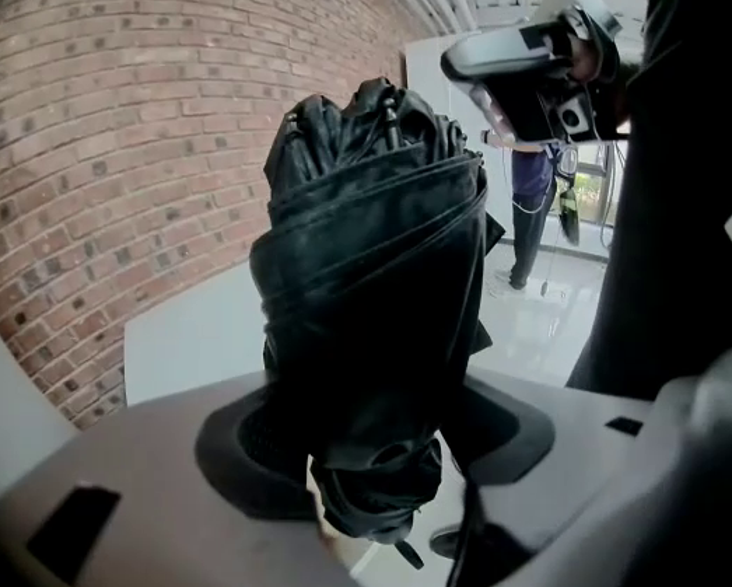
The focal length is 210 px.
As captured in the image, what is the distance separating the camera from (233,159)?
53.1 centimetres

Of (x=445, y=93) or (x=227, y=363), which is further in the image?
(x=445, y=93)

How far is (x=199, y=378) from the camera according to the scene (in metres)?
0.302

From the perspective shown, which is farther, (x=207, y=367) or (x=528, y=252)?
(x=528, y=252)

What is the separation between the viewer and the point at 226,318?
438mm

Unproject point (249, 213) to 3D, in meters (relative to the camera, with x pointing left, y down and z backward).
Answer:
(0.406, -0.266, -0.648)

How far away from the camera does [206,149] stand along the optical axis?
0.455 meters

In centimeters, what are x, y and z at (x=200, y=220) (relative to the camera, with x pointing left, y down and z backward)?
(50.2, -20.4, -52.4)

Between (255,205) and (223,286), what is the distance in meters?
0.304

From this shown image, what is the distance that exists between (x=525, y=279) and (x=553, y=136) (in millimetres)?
1742

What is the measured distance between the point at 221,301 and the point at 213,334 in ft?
0.422

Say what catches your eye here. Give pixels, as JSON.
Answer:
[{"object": "umbrella", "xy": [371, 276]}]

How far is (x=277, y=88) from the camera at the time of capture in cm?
53.0

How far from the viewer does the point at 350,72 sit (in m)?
0.735

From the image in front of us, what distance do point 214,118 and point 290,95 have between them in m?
0.324

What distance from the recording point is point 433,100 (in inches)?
41.20

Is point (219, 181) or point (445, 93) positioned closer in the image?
point (219, 181)

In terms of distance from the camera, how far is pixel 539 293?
155.8cm
